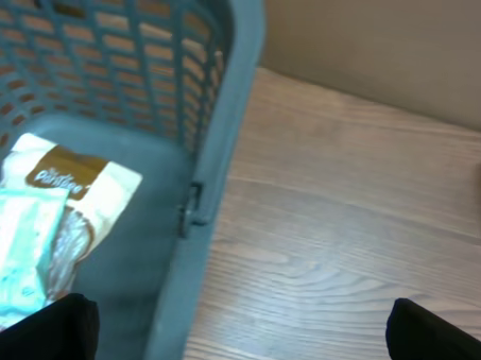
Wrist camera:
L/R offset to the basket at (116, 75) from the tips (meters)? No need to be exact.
Left by 0.12 m.
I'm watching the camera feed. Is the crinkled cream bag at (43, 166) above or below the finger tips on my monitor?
Above.
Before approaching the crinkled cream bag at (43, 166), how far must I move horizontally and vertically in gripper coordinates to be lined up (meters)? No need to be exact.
Left by 0.23 m; down by 0.08 m.
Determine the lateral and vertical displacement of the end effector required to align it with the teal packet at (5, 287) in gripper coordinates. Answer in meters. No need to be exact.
Left by 0.22 m; down by 0.15 m.
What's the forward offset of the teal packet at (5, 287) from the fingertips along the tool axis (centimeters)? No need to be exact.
18 cm.
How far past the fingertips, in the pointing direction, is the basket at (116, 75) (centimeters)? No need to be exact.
27 cm.
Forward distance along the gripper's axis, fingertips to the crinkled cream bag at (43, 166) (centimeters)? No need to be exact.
30 cm.
